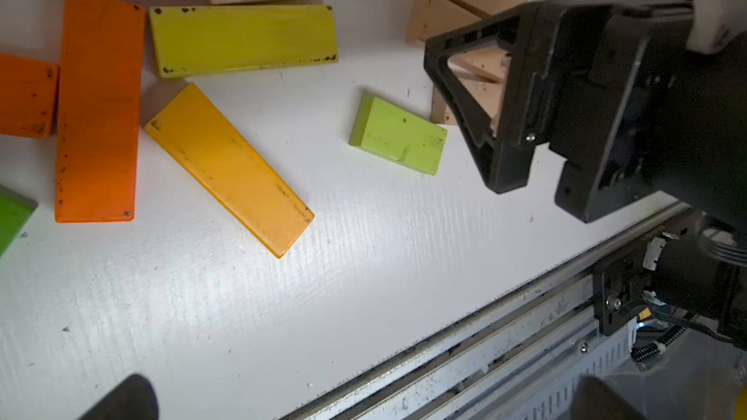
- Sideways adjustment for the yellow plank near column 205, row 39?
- left 0.073m
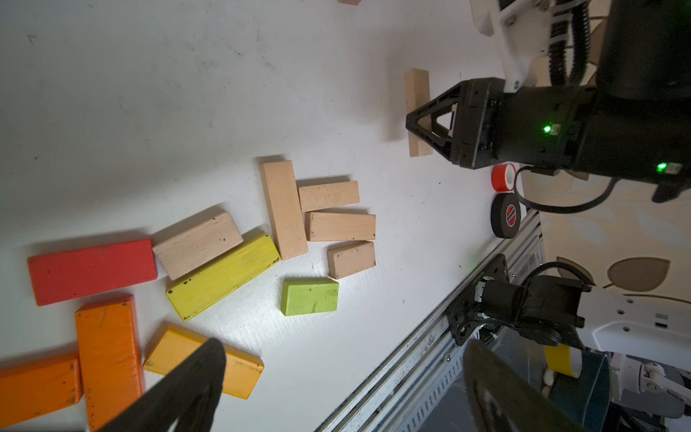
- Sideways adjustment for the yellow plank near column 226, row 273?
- left 0.101m
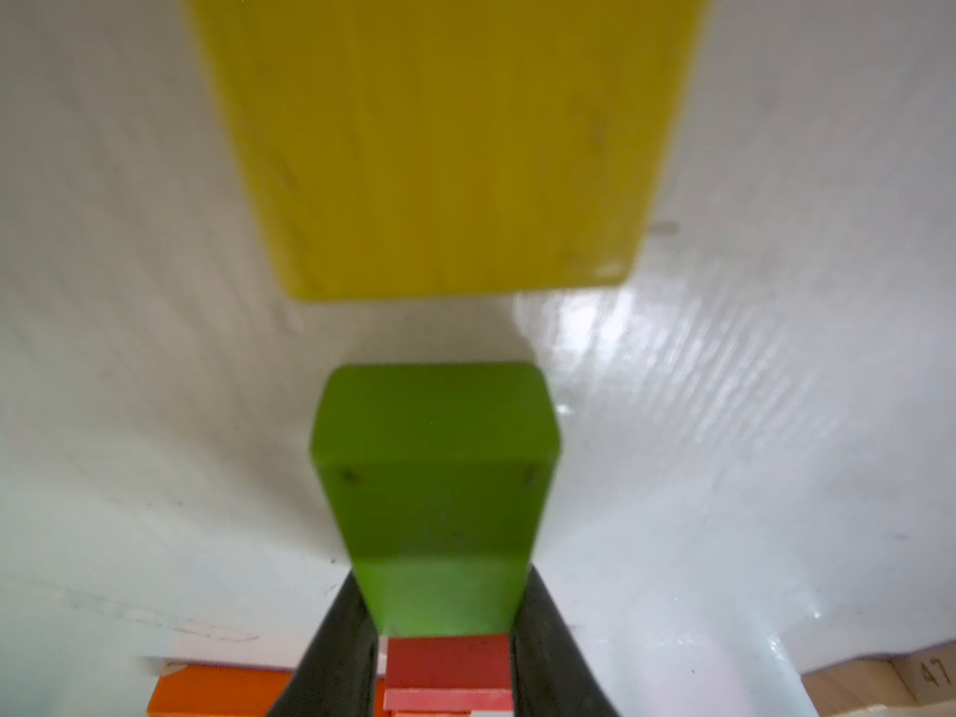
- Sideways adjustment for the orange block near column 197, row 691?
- left 0.092m
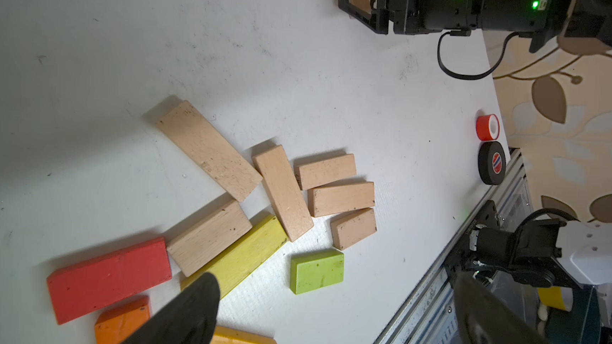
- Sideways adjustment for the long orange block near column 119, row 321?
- left 0.150m
